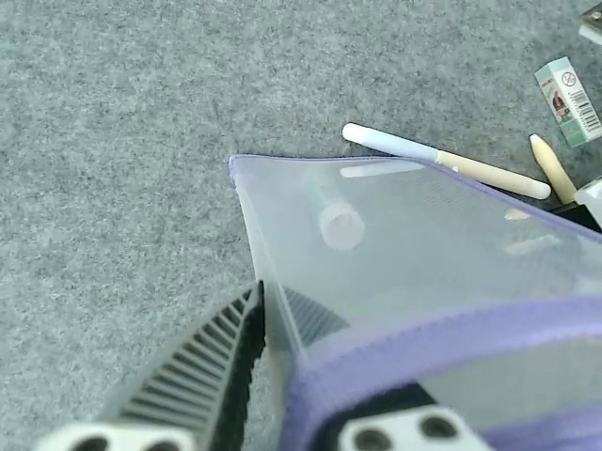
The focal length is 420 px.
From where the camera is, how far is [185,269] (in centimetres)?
26.1

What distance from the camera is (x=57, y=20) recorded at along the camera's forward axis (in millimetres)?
275

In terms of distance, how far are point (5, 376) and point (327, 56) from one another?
0.916 feet

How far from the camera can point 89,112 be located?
0.881ft

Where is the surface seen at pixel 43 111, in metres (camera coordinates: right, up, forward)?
(-0.160, 0.071, 0.266)

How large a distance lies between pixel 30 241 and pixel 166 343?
101 millimetres

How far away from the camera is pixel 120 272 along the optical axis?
0.26m

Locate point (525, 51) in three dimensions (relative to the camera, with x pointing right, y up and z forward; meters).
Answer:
(0.159, 0.123, 0.301)

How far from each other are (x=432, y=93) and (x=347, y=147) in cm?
7.1

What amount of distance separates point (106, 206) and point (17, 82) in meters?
0.10

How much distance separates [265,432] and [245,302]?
157 millimetres

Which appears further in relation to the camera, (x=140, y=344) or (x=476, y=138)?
(x=476, y=138)

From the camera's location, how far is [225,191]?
26.9cm

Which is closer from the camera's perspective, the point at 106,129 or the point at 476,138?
the point at 106,129

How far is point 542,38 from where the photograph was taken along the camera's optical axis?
11.97 inches

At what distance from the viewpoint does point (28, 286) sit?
252mm

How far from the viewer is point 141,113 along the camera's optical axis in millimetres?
271

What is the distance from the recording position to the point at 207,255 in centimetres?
26.3

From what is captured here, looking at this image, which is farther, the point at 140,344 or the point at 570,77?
the point at 570,77

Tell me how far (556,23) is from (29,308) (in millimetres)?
400

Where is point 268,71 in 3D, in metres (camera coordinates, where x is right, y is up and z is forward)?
(-0.021, 0.102, 0.283)
